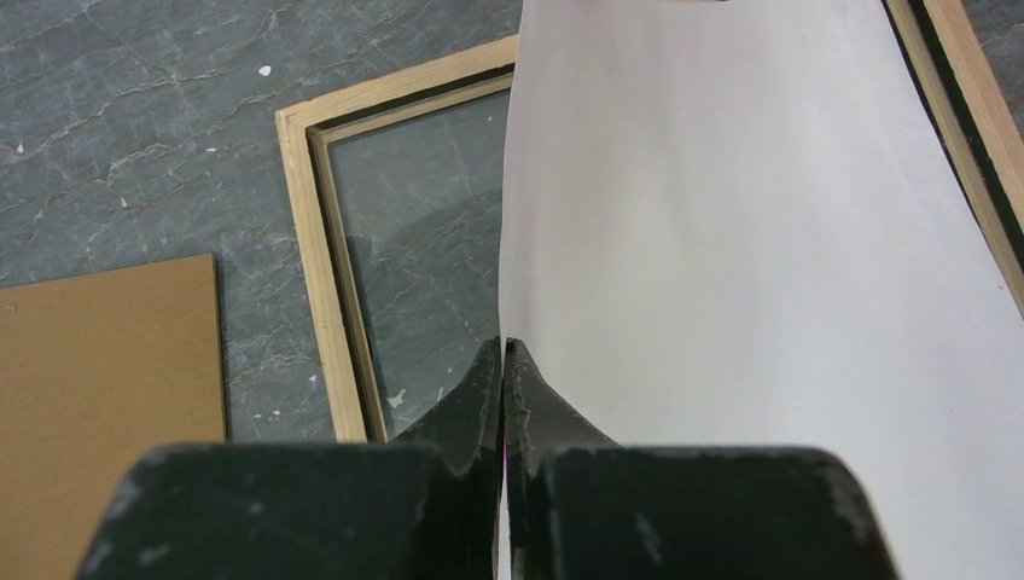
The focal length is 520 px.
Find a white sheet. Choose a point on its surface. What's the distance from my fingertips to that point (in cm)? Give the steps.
Where the fingertips would meet: pixel (503, 350), depth ≈ 15.0 cm
White sheet: pixel (755, 296), depth ≈ 24.9 cm
Forward = object depth - fingertip depth = 24.9 - 15.0 = 9.9 cm
Right of the fingertips ≈ 11.9 cm
Down from the fingertips ≈ -1.5 cm
Straight-line distance = √(forward² + right² + down²) = √(9.9² + 11.9² + (-1.5)²) = 15.6 cm
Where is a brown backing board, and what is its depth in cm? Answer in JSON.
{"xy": [111, 387], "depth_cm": 28.1}
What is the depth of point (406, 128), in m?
0.284
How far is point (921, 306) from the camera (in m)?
0.240
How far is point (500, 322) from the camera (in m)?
0.262
